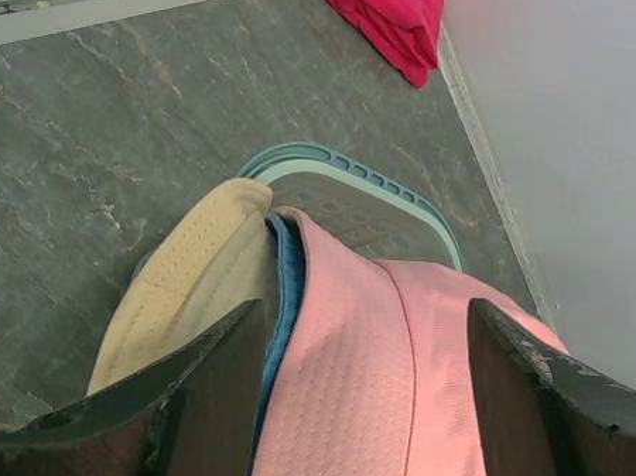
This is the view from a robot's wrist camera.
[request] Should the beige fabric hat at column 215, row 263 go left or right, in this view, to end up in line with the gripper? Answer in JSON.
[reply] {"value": "right"}
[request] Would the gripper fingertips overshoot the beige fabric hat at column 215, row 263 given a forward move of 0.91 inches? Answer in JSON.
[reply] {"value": false}
